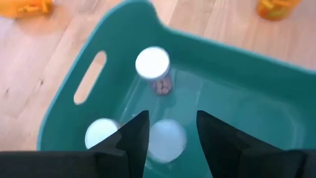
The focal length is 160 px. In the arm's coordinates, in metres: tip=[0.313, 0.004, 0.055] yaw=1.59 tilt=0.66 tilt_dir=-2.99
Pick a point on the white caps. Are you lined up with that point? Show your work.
White caps: at (152, 63)
Spot straight below the gripper: (173, 118)
Offset right in the picture ≈ -0.015 m
Offset up in the picture ≈ 0.042 m
Picture right, in the arm's axes = (cos(yaw), sin(yaw)) = (cos(1.59), sin(1.59)) = (-0.019, 1.000)
Picture up, in the arm's axes = (-sin(yaw), cos(yaw)) = (-1.000, -0.019)
Move = offset right × picture right + offset up × picture up = -0.015 × (-0.019, 1.000) + 0.042 × (-1.000, -0.019) = (-0.042, -0.016) m
New position = tip + move = (0.313, 0.004) + (-0.042, -0.016) = (0.271, -0.012) m
Length of the move = √((-0.042)² + (-0.016)²) = 0.045 m
Lined up (within 0.02 m)? 0.045 ≥ 0.02, so no
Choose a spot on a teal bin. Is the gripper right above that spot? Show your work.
Teal bin: at (222, 59)
Spot straight below the gripper: (173, 118)
Offset right in the picture ≈ 0.045 m
Offset up in the picture ≈ 0.056 m
Picture right, in the arm's axes = (cos(yaw), sin(yaw)) = (cos(1.59), sin(1.59)) = (-0.019, 1.000)
Picture up, in the arm's axes = (-sin(yaw), cos(yaw)) = (-1.000, -0.019)
Move = offset right × picture right + offset up × picture up = 0.045 × (-0.019, 1.000) + 0.056 × (-1.000, -0.019) = (-0.057, 0.044) m
New position = tip + move = (0.313, 0.004) + (-0.057, 0.044) = (0.256, 0.048) m
Length of the move = √((-0.057)² + 0.044²) = 0.072 m
Lined up (within 0.02 m)? 0.072 ≥ 0.02, so no
